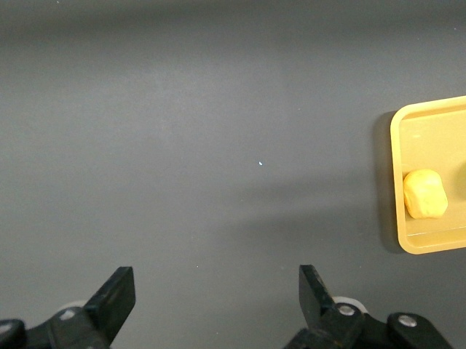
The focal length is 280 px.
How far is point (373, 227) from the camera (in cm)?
52.4
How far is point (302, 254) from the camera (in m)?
0.531
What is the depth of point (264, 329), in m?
0.554
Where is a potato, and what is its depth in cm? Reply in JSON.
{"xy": [425, 194], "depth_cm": 46.4}
